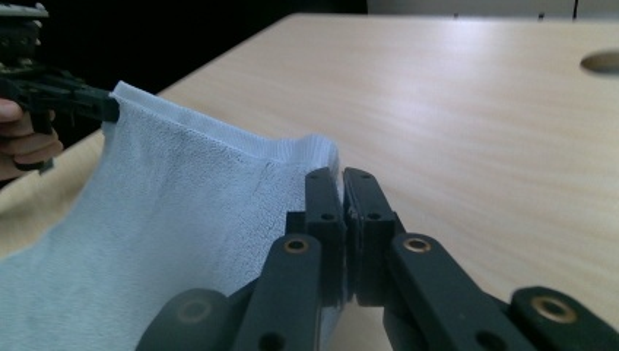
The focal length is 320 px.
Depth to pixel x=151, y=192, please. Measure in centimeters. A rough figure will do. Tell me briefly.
The z-distance from the camera to pixel x=151, y=192 is 28 centimeters.
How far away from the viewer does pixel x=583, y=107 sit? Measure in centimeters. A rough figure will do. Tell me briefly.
The range from the camera to pixel x=583, y=107 is 26 centimeters.
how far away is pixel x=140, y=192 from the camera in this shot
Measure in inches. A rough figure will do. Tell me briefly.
Relative to the camera, pixel x=140, y=192 sits at a depth of 11 inches.
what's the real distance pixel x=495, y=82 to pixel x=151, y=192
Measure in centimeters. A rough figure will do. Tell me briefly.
Between pixel x=495, y=82 and pixel x=151, y=192, the distance is 34 centimeters.
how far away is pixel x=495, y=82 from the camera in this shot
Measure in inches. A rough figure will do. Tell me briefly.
The estimated depth of pixel x=495, y=82 from the camera is 12 inches.
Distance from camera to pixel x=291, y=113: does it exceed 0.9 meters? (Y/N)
N
